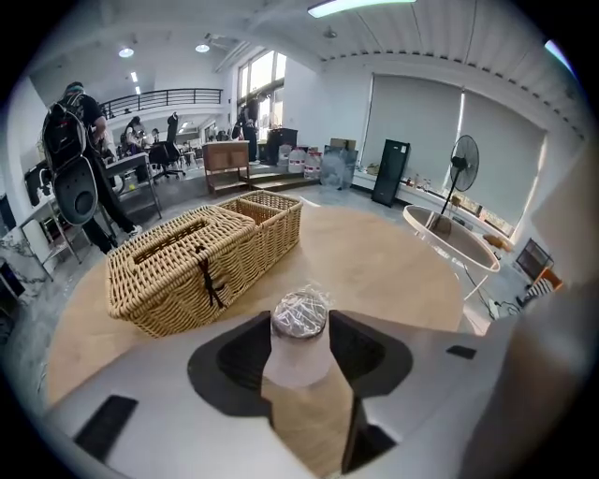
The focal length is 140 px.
<question>How far does the point at [348, 198] lie from the point of view of this shot?</question>
<answer>2.33m.</answer>
<question>Tell which is farther away: the point at [365, 188] or the point at [314, 202].</question>
<answer>The point at [365, 188].</answer>
<question>Please tell me the depth of the point at [209, 266] as seen from the camera.</question>
<answer>0.13m.</answer>
